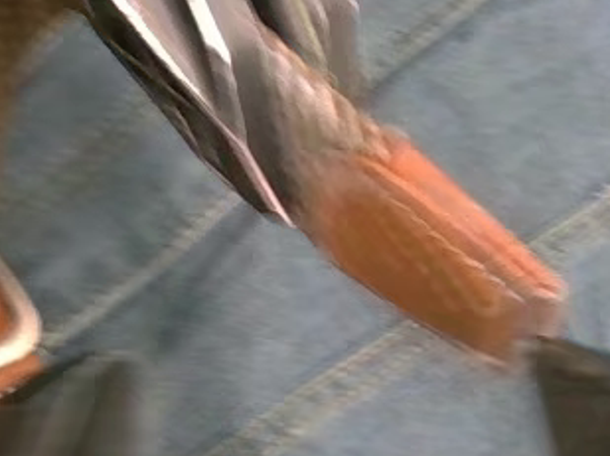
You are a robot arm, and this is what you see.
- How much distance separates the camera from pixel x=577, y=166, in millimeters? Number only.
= 273
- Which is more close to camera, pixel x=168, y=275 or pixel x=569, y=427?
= pixel x=569, y=427
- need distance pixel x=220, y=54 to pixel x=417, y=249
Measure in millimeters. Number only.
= 35
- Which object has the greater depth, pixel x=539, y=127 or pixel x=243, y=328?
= pixel x=539, y=127
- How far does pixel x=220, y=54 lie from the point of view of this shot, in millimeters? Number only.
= 101
